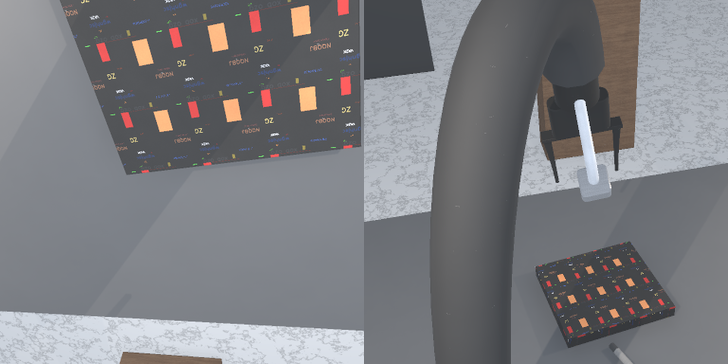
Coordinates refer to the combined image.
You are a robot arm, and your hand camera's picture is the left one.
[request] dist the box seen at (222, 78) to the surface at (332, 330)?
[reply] Roughly 148.3 centimetres in a straight line.
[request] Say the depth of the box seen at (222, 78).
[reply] About 29.0 centimetres.
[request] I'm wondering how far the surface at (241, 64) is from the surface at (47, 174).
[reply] Just about 21.7 centimetres.
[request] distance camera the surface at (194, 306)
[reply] The camera is 47.7 centimetres from the surface at (194, 306).
